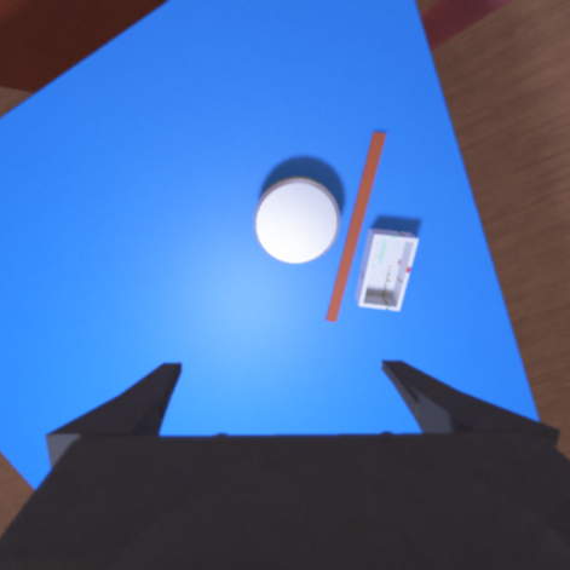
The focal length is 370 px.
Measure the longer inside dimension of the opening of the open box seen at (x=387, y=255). About 7.1 centimetres.
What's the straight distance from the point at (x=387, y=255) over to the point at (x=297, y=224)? About 11.0 centimetres.
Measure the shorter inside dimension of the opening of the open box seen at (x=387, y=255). About 3.5 centimetres.
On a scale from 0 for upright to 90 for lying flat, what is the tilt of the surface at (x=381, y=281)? About 90 deg.
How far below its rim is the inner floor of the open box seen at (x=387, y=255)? About 2.4 centimetres.
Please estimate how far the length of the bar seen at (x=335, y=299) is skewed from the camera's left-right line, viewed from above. About 80 deg.
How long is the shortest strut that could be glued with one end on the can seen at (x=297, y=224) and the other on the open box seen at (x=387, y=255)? About 3.5 centimetres.
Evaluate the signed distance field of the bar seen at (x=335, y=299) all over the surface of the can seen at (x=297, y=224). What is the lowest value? About 1.4 centimetres.
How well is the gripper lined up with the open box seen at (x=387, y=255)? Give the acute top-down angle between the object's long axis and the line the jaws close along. About 84 deg.
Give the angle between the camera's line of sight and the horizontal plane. About 69 deg.
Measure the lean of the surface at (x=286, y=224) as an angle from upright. About 90 deg.
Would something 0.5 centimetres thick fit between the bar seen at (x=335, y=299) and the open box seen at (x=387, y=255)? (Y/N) Y.
